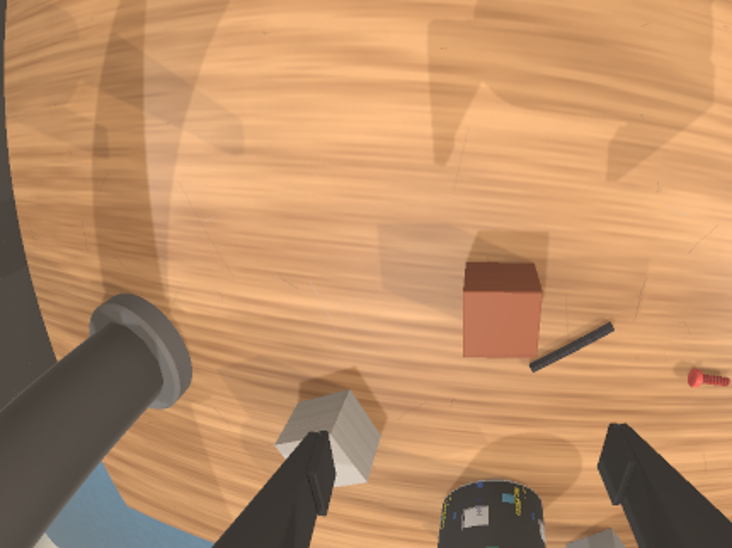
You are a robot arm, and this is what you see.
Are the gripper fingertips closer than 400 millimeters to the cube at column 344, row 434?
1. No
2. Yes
2.
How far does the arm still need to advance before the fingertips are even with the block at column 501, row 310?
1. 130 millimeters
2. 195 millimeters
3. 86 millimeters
3.
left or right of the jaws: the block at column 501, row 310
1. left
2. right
2.
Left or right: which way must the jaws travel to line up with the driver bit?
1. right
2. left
1.
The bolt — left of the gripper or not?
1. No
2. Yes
1.
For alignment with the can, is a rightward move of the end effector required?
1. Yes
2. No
1.
